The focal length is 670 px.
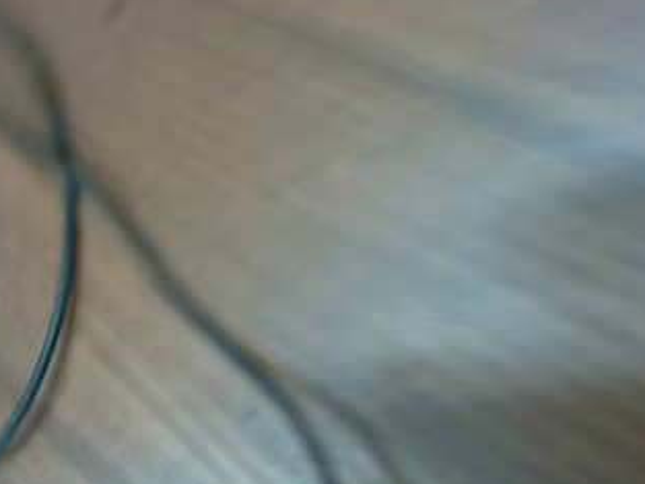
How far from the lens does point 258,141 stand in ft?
0.71

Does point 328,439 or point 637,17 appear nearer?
point 637,17

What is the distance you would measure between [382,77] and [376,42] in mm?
11

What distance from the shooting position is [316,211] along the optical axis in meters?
0.21

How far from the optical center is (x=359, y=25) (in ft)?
0.67

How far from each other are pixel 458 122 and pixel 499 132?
0.48 inches

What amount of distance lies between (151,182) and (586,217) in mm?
141

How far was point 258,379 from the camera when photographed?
0.21 meters

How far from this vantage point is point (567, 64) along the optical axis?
7.17 inches

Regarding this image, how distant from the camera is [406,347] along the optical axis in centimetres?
19.6

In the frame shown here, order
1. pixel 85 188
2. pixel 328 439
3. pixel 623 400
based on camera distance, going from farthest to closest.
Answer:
pixel 85 188 → pixel 328 439 → pixel 623 400

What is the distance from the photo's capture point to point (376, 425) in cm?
19.9

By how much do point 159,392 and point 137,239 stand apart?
53mm

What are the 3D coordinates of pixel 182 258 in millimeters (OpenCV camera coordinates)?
(-47, 6, 227)

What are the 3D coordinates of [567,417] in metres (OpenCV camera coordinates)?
(0.067, 0.048, 0.179)

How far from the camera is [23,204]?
10.02 inches

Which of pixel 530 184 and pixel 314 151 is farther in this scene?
pixel 314 151

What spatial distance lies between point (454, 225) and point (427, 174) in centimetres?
1.7

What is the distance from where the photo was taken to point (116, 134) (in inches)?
9.41

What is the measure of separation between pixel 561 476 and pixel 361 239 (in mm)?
88

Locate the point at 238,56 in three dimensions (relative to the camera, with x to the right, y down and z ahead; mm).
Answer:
(-27, -60, 221)

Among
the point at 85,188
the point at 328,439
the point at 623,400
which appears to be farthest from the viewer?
the point at 85,188

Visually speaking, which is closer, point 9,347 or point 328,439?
point 328,439
